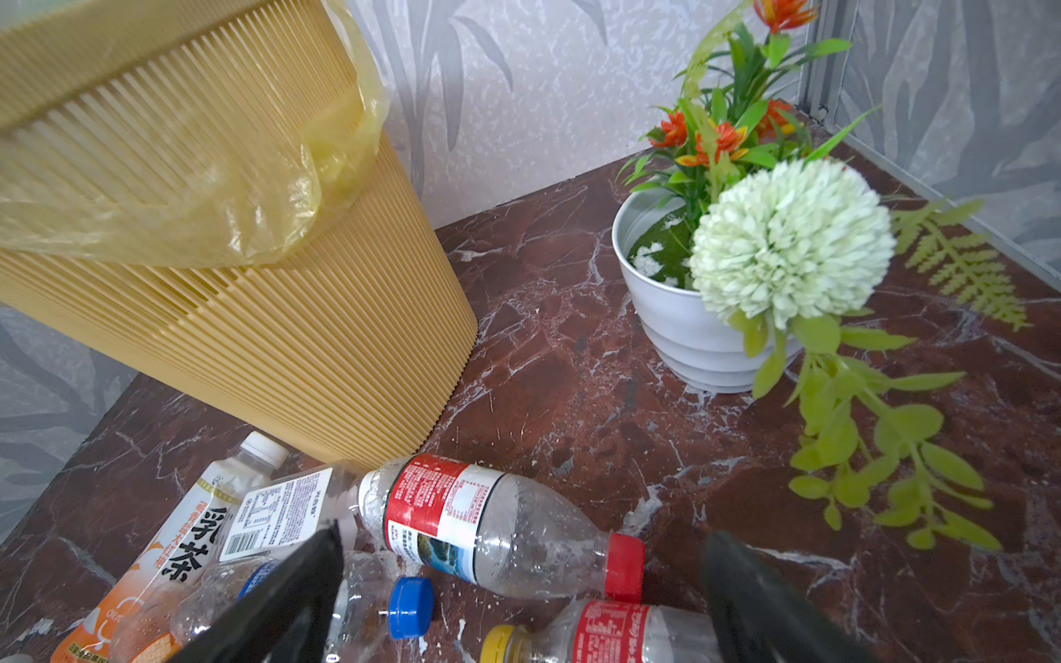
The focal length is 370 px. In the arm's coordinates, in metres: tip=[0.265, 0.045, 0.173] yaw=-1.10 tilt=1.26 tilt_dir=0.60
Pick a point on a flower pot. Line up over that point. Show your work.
Flower pot: pixel (698, 343)
Where the gripper would land: (604, 625)
Gap right in the picture ≈ 0.081 m
Gap up in the picture ≈ 0.119 m
Picture right, in the arm's axes = (cos(yaw), sin(yaw)) = (cos(-1.10), sin(-1.10)) = (0.454, -0.891)
Picture up, in the arm's axes = (-sin(yaw), cos(yaw)) = (0.891, 0.454)
Move = gap right · picture right + gap up · picture up = 0.081 · (0.454, -0.891) + 0.119 · (0.891, 0.454) = (0.143, -0.018) m
New position = tip + move = (0.265, 0.045) + (0.143, -0.018) = (0.408, 0.027) m
Distance to move = √(0.143² + (-0.018)²) = 0.144 m
Lined up before moving (within 0.02 m)? 0.144 ≥ 0.02, so no
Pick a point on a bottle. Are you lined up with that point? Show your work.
Bottle: pixel (598, 631)
Where the gripper would land: (604, 625)
Gap right in the picture ≈ -0.003 m
Gap up in the picture ≈ -0.002 m
Picture right, in the arm's axes = (cos(yaw), sin(yaw)) = (cos(-1.10), sin(-1.10)) = (0.454, -0.891)
Picture up, in the arm's axes = (-sin(yaw), cos(yaw)) = (0.891, 0.454)
Move = gap right · picture right + gap up · picture up = -0.003 · (0.454, -0.891) + (-0.002) · (0.891, 0.454) = (-0.003, 0.002) m
New position = tip + move = (0.265, 0.045) + (-0.003, 0.002) = (0.262, 0.047) m
Distance to move = √((-0.003)² + 0.002²) = 0.004 m
Lined up (within 0.02 m)? 0.004 < 0.02, so yes
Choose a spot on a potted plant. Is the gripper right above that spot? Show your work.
Potted plant: pixel (757, 238)
Where the gripper would land: (604, 625)
Gap right in the picture ≈ 0.094 m
Gap up in the picture ≈ 0.089 m
Picture right, in the arm's axes = (cos(yaw), sin(yaw)) = (cos(-1.10), sin(-1.10)) = (0.454, -0.891)
Picture up, in the arm's axes = (-sin(yaw), cos(yaw)) = (0.891, 0.454)
Move = gap right · picture right + gap up · picture up = 0.094 · (0.454, -0.891) + 0.089 · (0.891, 0.454) = (0.122, -0.043) m
New position = tip + move = (0.265, 0.045) + (0.122, -0.043) = (0.387, 0.002) m
Distance to move = √(0.122² + (-0.043)²) = 0.129 m
Lined up (within 0.02 m)? 0.129 ≥ 0.02, so no
